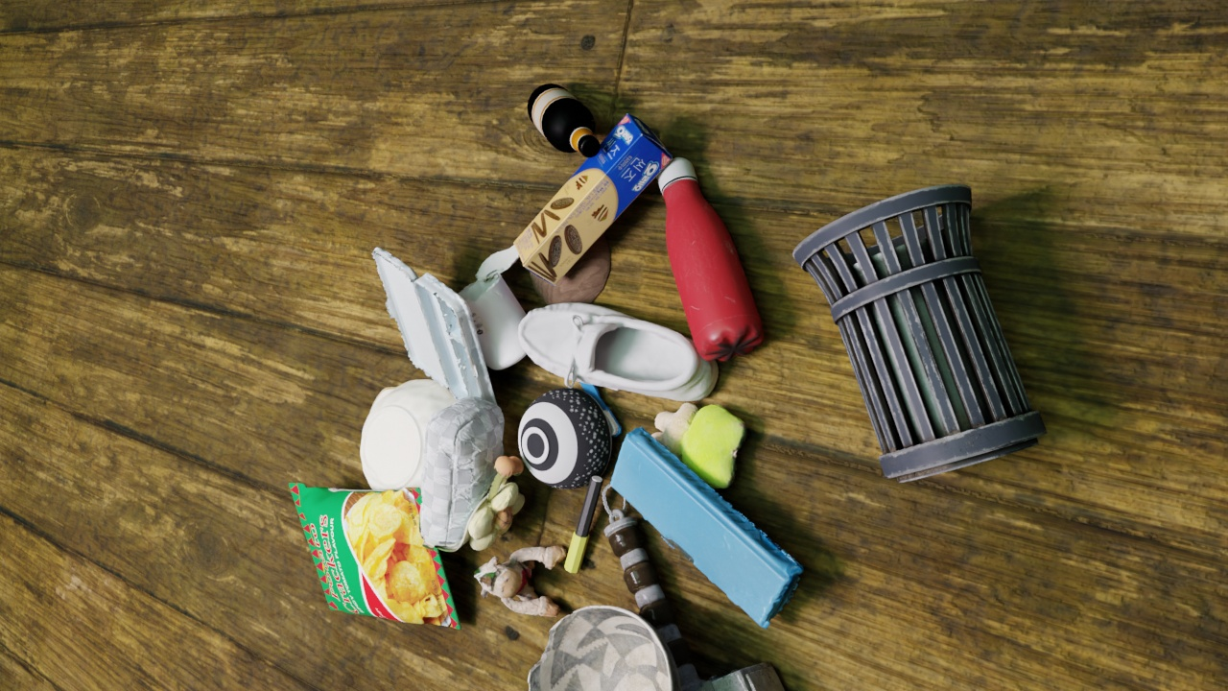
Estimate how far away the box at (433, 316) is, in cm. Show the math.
Opposite edges: (374, 248), (493, 402)
True size parallel to the image plane ~ 24.3 cm
Size in the image = sqrt((493 - 374)**2 + (402 - 248)**2) = 195 px
Focal length ~ 880 px
Depth = focal length * true size / size in the image = 880 * 24.3 / 195 = 109.7 cm
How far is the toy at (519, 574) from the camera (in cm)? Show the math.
Opposite edges: (474, 576), (566, 551)
True size parallel to the image plane ~ 11.3 cm
Size in the image = sqrt((566 - 474)**2 + (576 - 551)**2) = 95 px
Depth = focal length * true size / size in the image = 880 * 11.3 / 95 = 104.7 cm
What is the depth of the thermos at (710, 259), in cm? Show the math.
Opposite edges: (675, 157), (741, 354)
True size parallel to the image plane ~ 22.6 cm
Size in the image = sqrt((741 - 675)**2 + (354 - 157)**2) = 208 px
Depth = focal length * true size / size in the image = 880 * 22.6 / 208 = 95.6 cm
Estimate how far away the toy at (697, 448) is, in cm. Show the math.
Opposite edges: (656, 415), (732, 481)
True size parallel to the image plane ~ 10.9 cm
Size in the image = sqrt((732 - 656)**2 + (481 - 415)**2) = 101 px
Depth = focal length * true size / size in the image = 880 * 10.9 / 101 = 95.0 cm
